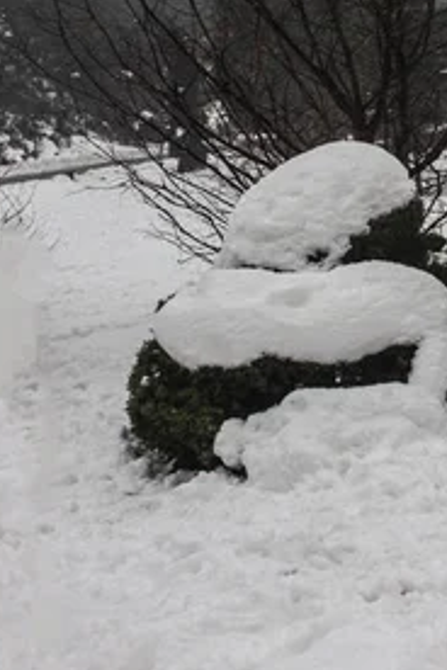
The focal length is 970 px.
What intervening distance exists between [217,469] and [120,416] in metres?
1.69

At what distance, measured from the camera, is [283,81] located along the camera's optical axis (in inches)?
292

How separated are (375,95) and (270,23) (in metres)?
0.89

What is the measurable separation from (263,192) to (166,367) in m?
1.18

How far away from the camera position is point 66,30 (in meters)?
6.92

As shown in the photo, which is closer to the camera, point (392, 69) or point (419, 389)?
point (419, 389)

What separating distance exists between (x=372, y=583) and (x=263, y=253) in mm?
2427

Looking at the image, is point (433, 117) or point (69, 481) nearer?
point (69, 481)

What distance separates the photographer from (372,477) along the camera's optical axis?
4074 mm

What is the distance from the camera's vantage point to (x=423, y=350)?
15.8 feet

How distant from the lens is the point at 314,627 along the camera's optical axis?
321 cm

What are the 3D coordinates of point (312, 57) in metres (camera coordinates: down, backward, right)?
(-1.93, -6.55, 0.61)

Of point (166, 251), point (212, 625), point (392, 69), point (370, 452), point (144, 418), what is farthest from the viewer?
point (166, 251)

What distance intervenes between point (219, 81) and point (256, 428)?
2.81 meters

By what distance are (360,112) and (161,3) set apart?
1.63 metres

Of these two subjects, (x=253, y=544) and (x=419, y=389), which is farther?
(x=419, y=389)

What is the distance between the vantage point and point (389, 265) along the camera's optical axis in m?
5.08

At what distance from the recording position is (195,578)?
12.2 feet

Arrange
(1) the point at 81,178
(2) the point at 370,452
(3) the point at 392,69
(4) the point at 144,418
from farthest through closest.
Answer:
(1) the point at 81,178, (3) the point at 392,69, (4) the point at 144,418, (2) the point at 370,452

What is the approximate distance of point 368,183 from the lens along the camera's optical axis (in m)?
5.35

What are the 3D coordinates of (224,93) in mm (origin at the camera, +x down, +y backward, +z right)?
(-1644, -6487, 0)

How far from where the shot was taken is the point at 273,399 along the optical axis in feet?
16.0

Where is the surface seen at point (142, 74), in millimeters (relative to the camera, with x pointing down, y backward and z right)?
(-1809, -6630, -574)
